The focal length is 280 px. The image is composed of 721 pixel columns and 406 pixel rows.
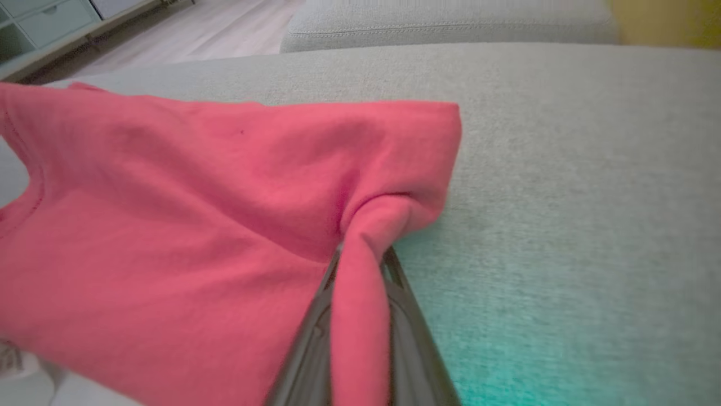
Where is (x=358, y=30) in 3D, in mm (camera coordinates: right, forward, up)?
(-4, 435, 310)

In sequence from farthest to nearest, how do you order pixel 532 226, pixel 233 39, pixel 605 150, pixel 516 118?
pixel 233 39, pixel 516 118, pixel 605 150, pixel 532 226

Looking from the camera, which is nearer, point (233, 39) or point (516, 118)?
point (516, 118)

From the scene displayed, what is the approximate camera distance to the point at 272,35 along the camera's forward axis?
4.886 ft

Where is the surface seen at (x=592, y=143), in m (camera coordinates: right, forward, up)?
(0.118, 0.137, 0.042)

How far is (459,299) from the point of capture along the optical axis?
96 mm

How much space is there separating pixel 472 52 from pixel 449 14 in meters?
0.247

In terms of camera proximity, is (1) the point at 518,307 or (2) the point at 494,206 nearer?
(1) the point at 518,307

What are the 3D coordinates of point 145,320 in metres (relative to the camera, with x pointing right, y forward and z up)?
(-0.071, 0.090, -0.031)

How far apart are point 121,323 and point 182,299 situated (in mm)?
21

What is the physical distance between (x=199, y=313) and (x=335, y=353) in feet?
0.178

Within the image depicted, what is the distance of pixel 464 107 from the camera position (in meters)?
0.166

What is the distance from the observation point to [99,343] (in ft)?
0.285

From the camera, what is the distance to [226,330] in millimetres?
87

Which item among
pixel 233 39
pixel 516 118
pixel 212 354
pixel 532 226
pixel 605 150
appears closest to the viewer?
pixel 212 354

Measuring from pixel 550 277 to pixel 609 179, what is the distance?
65mm

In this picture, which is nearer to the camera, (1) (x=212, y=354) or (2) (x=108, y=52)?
(1) (x=212, y=354)

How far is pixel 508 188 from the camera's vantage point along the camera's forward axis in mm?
123

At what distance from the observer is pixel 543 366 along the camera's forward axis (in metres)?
0.082

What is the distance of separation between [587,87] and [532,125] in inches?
2.72

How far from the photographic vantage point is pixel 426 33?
41.4cm

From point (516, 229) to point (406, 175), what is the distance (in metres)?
0.054

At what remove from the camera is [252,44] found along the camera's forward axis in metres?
1.439
